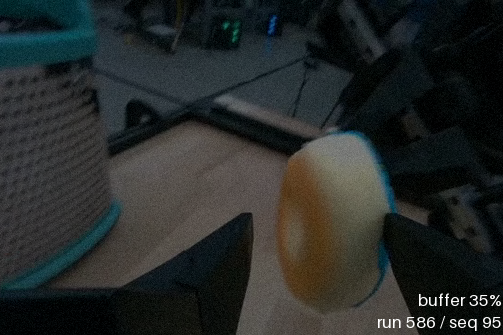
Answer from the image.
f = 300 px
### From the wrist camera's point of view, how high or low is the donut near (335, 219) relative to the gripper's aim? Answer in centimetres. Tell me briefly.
Offset is 0.4 centimeters up.

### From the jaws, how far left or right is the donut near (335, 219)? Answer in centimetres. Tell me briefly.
Something like 0.6 centimeters right.

